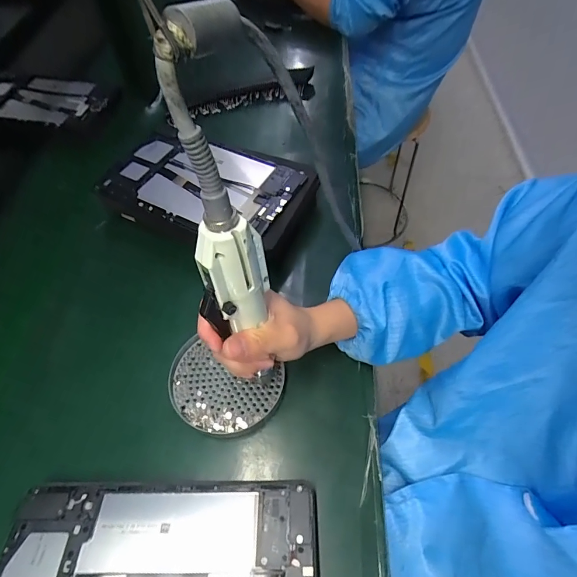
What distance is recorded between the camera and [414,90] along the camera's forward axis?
0.944 meters

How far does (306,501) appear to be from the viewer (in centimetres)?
30.7

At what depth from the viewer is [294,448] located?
357mm

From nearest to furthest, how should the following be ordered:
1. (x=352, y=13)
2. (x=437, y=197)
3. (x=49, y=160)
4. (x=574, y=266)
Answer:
(x=574, y=266) → (x=49, y=160) → (x=352, y=13) → (x=437, y=197)

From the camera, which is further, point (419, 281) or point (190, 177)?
point (190, 177)

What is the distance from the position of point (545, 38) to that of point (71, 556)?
0.926 metres

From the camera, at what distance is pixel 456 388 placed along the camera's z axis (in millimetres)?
350

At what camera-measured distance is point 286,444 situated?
35.9cm

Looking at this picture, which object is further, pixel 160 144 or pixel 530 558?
pixel 160 144

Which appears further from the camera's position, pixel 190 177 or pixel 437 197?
pixel 437 197

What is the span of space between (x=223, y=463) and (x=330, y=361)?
0.145 meters

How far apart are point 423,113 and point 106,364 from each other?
101.6 cm

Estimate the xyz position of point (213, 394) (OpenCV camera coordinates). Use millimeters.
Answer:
(-75, 107, 379)

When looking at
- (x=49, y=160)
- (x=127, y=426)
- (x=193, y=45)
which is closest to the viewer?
(x=193, y=45)

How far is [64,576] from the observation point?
0.925ft

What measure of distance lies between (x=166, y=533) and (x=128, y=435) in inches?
4.30

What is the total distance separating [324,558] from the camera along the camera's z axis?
1.064 feet

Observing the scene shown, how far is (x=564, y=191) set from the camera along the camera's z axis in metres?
0.298

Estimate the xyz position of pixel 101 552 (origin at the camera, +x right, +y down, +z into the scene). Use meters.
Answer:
(-0.146, 0.206, 0.291)

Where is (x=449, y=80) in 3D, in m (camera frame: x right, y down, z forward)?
(0.407, -0.524, 0.963)

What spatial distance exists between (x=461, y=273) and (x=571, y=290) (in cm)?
13.0

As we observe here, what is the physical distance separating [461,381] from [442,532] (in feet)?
0.537

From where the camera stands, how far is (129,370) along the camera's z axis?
413mm
